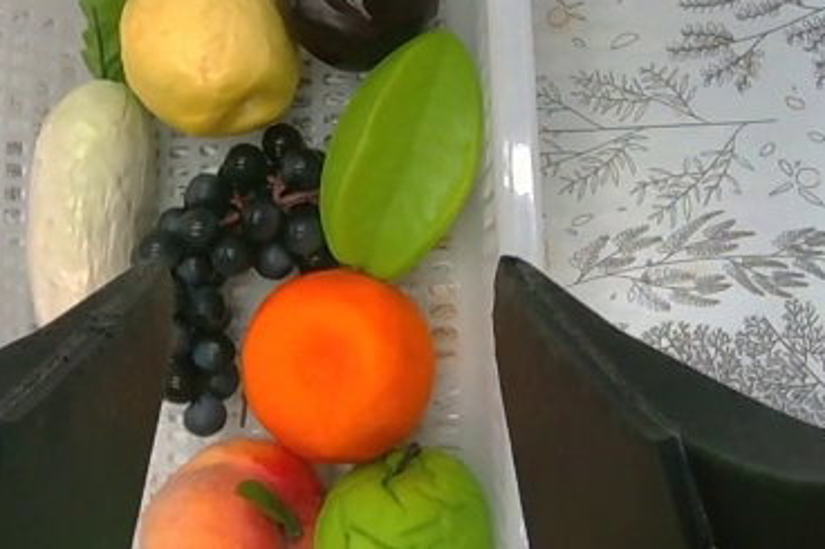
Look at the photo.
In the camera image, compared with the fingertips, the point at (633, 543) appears lower.
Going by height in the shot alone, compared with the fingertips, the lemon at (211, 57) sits higher.
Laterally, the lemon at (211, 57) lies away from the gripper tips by 49 mm to the left.
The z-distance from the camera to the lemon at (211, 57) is 342 mm.
